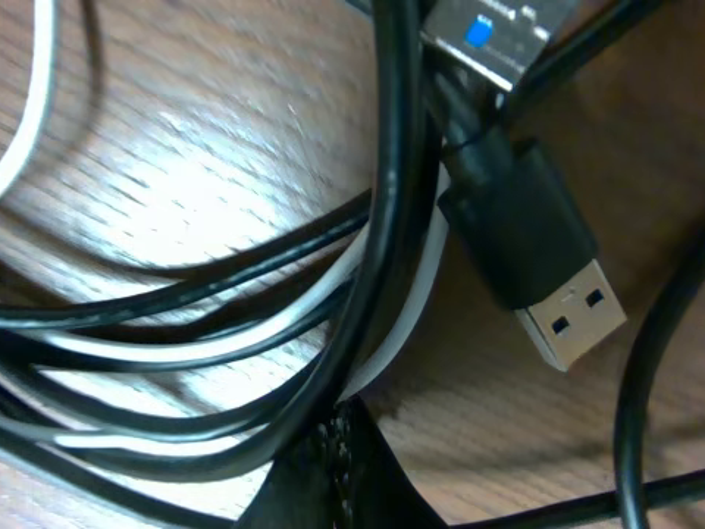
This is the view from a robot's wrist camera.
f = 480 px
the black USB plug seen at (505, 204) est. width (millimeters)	17
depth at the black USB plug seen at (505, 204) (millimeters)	71
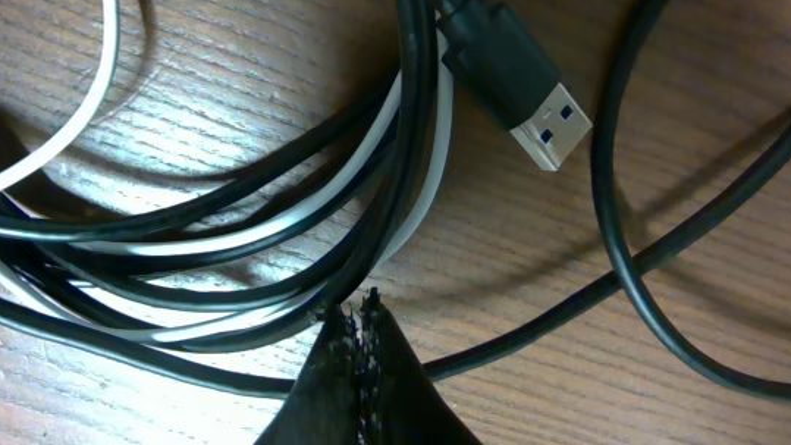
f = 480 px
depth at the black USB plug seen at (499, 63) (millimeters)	91
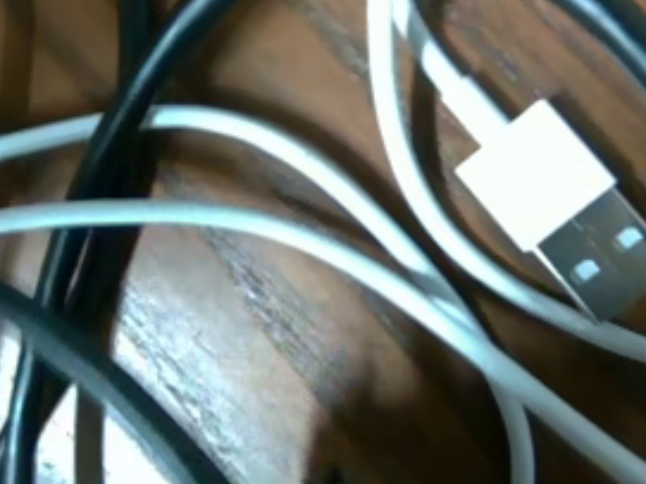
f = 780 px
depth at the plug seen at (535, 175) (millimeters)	95
